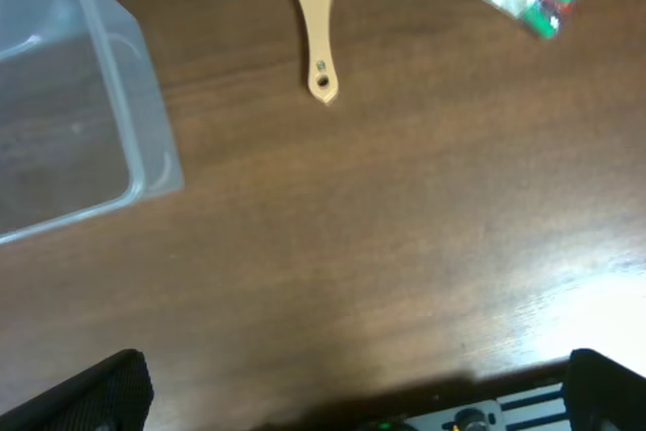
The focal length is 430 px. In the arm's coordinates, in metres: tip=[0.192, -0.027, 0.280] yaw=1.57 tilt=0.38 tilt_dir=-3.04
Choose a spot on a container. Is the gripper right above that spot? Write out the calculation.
Container: pixel (53, 143)
Spot straight below the gripper: (365, 237)
Offset right in the image ≈ -0.292 m
Offset up in the image ≈ 0.086 m
Image right, in the arm's axes = (cos(yaw), sin(yaw)) = (cos(1.57), sin(1.57)) = (0.001, 1.000)
Image up, in the arm's axes = (-sin(yaw), cos(yaw)) = (-1.000, 0.001)
Move = offset right * image right + offset up * image up = -0.292 * (0.001, 1.000) + 0.086 * (-1.000, 0.001) = (-0.086, -0.292) m
Target = tip + move = (0.192, -0.027) + (-0.086, -0.292) = (0.106, -0.319) m
Distance to move = sqrt((-0.086)^2 + (-0.292)^2) = 0.304 m
Lined up (within 0.02 m)? 0.304 >= 0.02, so no
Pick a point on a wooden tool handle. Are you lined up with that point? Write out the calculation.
Wooden tool handle: pixel (317, 3)
Spot straight below the gripper: (365, 237)
Offset right in the image ≈ -0.041 m
Offset up in the image ≈ 0.201 m
Image right, in the arm's axes = (cos(yaw), sin(yaw)) = (cos(1.57), sin(1.57)) = (0.001, 1.000)
Image up, in the arm's axes = (-sin(yaw), cos(yaw)) = (-1.000, 0.001)
Move = offset right * image right + offset up * image up = -0.041 * (0.001, 1.000) + 0.201 * (-1.000, 0.001) = (-0.201, -0.041) m
Target = tip + move = (0.192, -0.027) + (-0.201, -0.041) = (-0.009, -0.068) m
Distance to move = sqrt((-0.201)^2 + (-0.041)^2) = 0.205 m
Lined up (within 0.02 m)? 0.205 >= 0.02, so no
